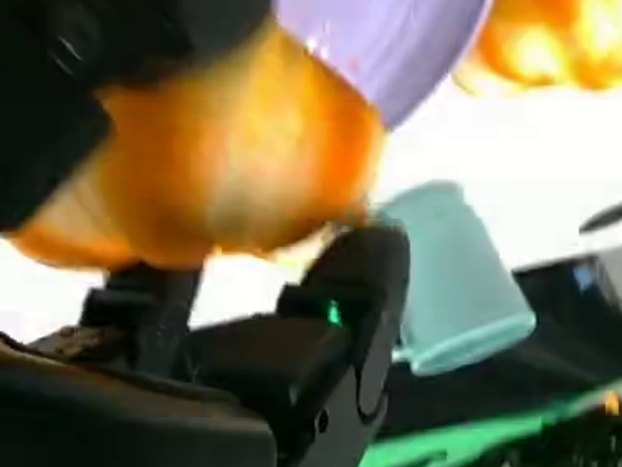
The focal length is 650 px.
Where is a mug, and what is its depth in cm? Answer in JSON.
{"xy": [470, 312], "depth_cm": 35.2}
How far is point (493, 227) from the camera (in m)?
0.49
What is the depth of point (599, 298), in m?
1.01
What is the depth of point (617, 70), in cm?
24.8
